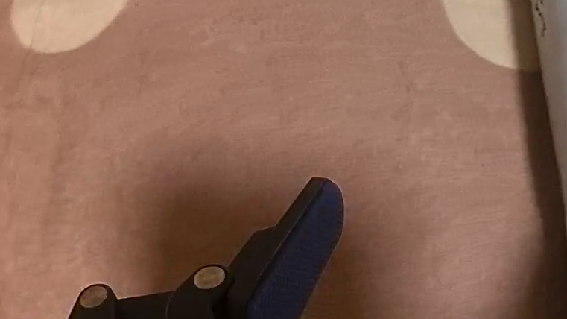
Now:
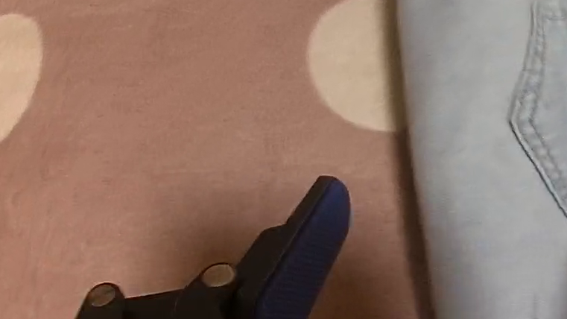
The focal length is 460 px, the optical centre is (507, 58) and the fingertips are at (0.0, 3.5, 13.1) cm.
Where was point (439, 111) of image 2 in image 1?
out of view
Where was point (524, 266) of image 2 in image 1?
out of view
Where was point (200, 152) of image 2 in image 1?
[330, 68]
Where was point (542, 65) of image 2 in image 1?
out of view
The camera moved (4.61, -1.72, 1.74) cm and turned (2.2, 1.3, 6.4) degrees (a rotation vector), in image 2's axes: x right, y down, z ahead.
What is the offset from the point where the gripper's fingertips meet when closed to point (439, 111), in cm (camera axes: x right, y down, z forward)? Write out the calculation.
In image 1: out of view, so can't triangulate
Depth ≈ 14.9 cm
Right of the camera = (x - centre x) · depth / focal length = (439 - 507) · 14.9 / 460 = -2.2 cm
Down from the camera = (y - centre y) · depth / focal length = (111 - 58) · 14.9 / 460 = 1.7 cm
From the fingertips = (right, down, depth) - fingertips = (-2.2, 1.7, 14.9) - (0.0, 3.5, 13.1) = (-2.2, -1.8, 1.8) cm
Between the fingers? no
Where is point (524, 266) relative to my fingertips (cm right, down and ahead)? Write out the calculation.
In image 1: out of view, so can't triangulate
Depth ≈ 12.8 cm
Right of the camera ≈ 0.5 cm
Down from the camera ≈ 6.3 cm
From the fingertips = (right, down, depth) - fingertips = (0.5, 6.3, 12.8) - (0.0, 3.5, 13.1) = (0.5, 2.8, -0.3) cm
Between the fingers? no
